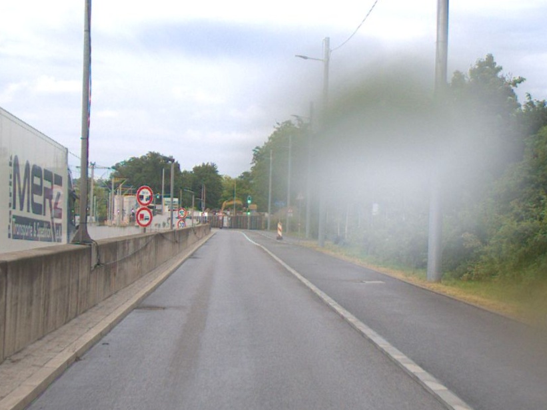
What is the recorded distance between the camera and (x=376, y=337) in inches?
538

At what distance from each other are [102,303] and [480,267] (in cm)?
1254

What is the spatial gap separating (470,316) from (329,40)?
44.0 meters

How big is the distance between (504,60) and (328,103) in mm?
13966

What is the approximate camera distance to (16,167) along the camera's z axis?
19595 millimetres

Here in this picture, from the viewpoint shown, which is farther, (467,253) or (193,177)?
(193,177)

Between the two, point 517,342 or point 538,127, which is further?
point 538,127

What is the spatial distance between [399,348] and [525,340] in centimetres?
188

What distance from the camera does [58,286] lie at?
1344cm

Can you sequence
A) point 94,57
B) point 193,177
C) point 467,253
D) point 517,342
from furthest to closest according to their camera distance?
point 193,177, point 467,253, point 94,57, point 517,342

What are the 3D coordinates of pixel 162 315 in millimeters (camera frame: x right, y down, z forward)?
(-1696, 1609, 16427)

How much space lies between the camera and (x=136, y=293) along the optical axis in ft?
63.7

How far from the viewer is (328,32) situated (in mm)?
58753

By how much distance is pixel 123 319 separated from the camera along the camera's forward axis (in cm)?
1551

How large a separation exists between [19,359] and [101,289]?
7495mm

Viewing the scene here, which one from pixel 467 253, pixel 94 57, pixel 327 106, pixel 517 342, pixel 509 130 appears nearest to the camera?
pixel 517 342

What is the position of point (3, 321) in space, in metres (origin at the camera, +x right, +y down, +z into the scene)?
(-2.54, 1.05, 10.10)

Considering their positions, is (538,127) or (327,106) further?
(327,106)

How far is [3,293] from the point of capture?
1009cm

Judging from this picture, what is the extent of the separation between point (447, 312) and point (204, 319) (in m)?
3.76

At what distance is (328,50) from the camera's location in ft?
193

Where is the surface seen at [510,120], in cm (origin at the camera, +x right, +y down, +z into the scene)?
(826, -283, 3757)

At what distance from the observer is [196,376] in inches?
398
